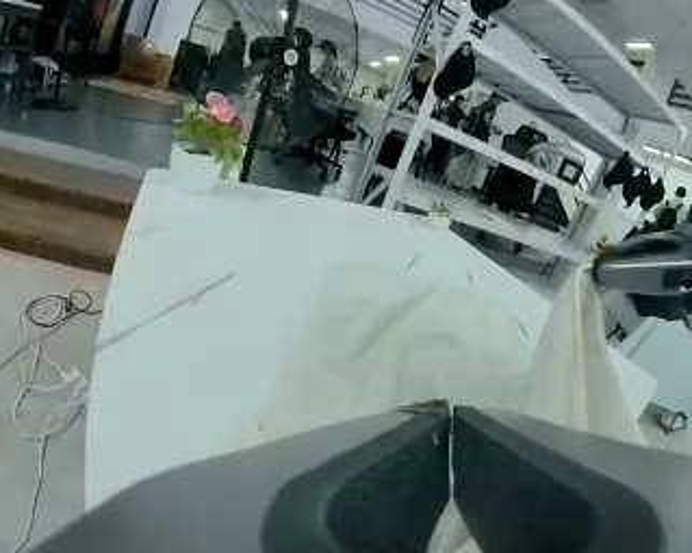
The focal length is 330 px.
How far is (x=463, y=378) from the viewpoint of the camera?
32.2cm

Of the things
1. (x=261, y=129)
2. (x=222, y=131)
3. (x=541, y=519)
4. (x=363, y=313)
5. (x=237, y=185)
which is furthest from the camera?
(x=261, y=129)

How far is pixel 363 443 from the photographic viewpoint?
82 millimetres

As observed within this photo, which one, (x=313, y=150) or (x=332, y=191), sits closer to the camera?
(x=332, y=191)

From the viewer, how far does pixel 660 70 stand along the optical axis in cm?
161.8

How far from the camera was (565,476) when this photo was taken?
2.20 inches

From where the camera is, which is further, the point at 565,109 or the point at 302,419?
the point at 565,109

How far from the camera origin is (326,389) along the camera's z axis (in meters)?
0.27

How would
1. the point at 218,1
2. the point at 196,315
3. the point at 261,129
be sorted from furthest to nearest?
the point at 261,129
the point at 218,1
the point at 196,315

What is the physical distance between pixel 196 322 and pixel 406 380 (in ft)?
0.65

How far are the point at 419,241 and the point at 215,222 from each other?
0.40 metres

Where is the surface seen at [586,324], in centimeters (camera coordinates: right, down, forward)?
(18.6, 4.2, 21.1)

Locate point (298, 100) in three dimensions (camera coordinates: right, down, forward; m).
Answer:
(-0.239, -0.754, 1.355)

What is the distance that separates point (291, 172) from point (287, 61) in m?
1.46

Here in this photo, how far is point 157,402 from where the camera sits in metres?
0.22

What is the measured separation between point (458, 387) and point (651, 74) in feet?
10.92

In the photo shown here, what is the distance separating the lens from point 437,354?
34.9cm

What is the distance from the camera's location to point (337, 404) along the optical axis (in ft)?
0.85

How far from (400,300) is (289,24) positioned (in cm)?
124.4

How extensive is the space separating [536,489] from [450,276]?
525mm

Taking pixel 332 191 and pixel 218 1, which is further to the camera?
pixel 332 191

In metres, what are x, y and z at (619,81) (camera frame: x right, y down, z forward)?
(1.688, -1.289, 1.397)

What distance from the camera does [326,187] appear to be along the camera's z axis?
8.229 ft
